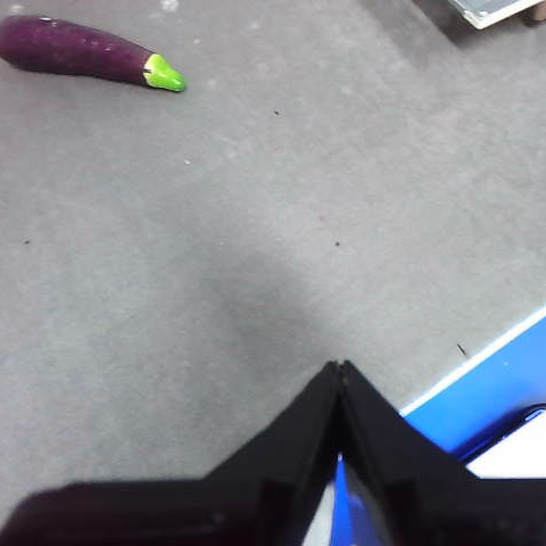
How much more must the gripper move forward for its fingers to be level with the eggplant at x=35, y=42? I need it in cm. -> 35.7 cm
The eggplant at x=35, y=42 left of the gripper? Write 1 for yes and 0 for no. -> 1
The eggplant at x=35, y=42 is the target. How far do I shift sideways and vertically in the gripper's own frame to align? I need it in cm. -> left: 24.8 cm / up: 10.0 cm
